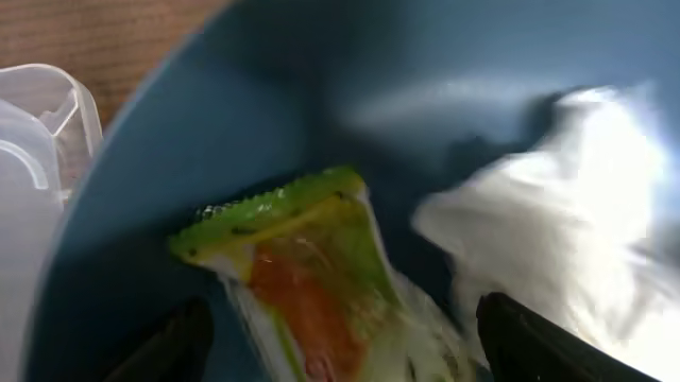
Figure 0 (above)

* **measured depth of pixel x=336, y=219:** 10 centimeters
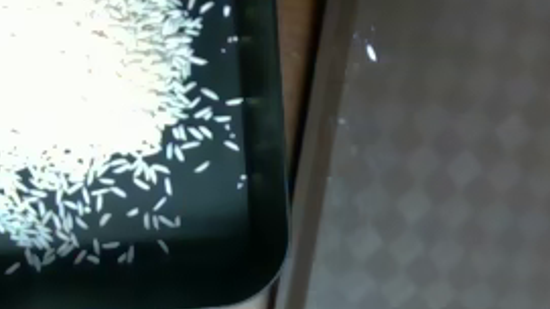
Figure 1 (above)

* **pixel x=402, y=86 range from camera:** 26 centimeters
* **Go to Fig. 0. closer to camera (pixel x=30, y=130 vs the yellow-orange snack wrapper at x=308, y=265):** the yellow-orange snack wrapper at x=308, y=265
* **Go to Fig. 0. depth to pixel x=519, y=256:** 10 centimeters
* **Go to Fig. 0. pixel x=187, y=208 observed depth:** 9 centimeters
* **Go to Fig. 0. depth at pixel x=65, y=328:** 7 centimeters
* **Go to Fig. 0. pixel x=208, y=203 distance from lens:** 9 centimeters
